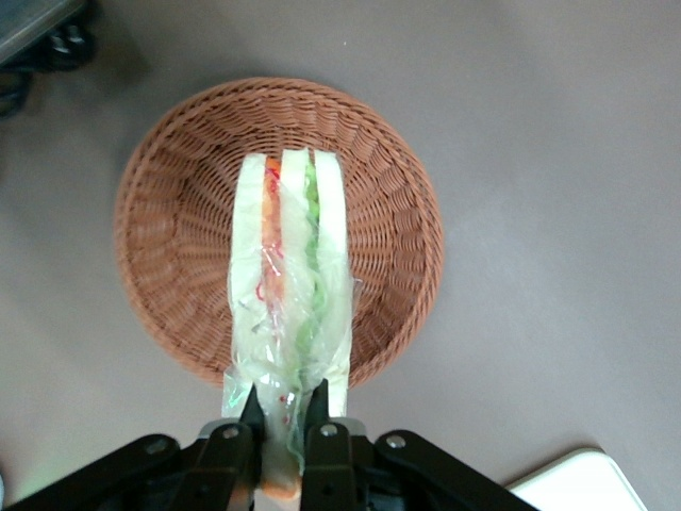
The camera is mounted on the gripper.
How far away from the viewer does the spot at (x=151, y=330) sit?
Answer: 15.4 inches.
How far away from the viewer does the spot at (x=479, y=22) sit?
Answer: 14.3 inches.
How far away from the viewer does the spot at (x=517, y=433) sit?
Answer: 18.4 inches.
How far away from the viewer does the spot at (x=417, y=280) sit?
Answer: 14.7 inches.
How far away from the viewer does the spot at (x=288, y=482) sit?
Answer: 5.0 inches.
